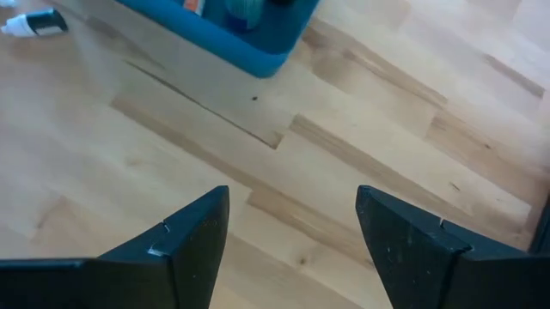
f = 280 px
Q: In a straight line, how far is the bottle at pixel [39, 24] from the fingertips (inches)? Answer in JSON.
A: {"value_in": 11.3}
